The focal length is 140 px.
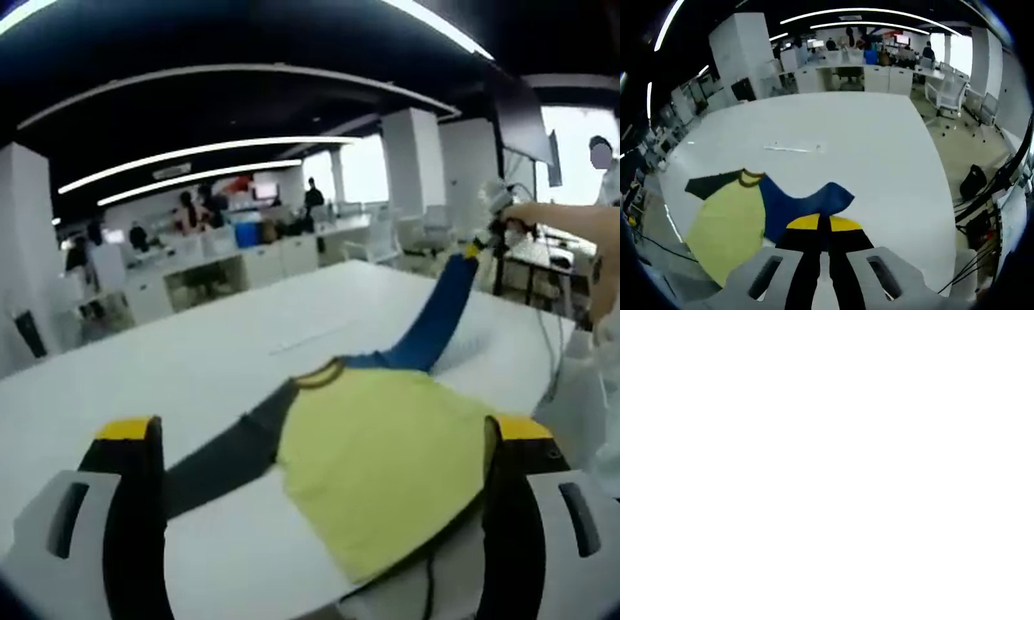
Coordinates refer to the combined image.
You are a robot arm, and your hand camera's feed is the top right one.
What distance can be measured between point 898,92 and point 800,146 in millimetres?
2066

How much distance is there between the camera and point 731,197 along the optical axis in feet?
1.302

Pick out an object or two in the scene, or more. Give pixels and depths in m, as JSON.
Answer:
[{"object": "thin pale strip", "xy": [793, 149], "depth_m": 0.525}, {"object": "white table", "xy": [866, 142], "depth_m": 0.498}]

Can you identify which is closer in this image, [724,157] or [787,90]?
[724,157]

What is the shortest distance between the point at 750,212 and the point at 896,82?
231.5 centimetres

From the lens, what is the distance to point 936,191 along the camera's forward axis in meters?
0.305

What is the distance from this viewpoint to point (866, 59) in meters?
1.724

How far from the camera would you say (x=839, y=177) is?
408mm

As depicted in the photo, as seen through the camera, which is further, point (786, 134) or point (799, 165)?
point (786, 134)

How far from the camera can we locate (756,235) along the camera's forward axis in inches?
11.72

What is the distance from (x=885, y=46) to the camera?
300.7 cm

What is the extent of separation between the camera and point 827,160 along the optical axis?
464 millimetres

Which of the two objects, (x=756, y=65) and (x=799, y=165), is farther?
(x=756, y=65)

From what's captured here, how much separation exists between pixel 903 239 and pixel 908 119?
553mm

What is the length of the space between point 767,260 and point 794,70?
2528 millimetres

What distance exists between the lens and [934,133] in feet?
5.035

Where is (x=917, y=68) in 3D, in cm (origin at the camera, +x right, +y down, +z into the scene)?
(151.7, -142.0, 151.9)

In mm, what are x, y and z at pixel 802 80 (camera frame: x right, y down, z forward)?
(-379, -1292, 2113)
